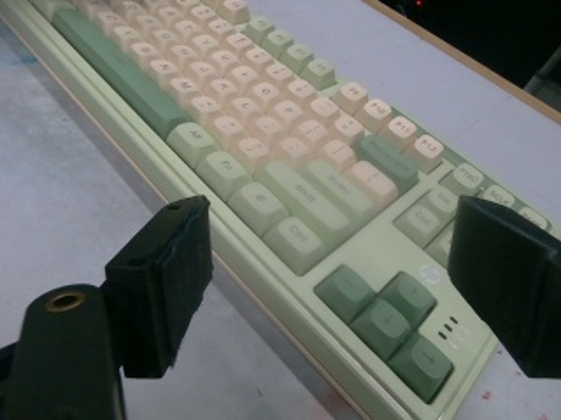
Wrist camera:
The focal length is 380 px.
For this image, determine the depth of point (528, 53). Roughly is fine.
Estimated at 1.39 metres.
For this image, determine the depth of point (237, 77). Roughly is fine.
Estimated at 0.22 metres.
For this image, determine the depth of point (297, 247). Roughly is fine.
Estimated at 0.15 metres.
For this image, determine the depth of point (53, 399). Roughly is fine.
Estimated at 0.05 metres.
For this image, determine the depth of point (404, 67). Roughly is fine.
Estimated at 0.37 metres.
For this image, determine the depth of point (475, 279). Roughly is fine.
Estimated at 0.09 metres.
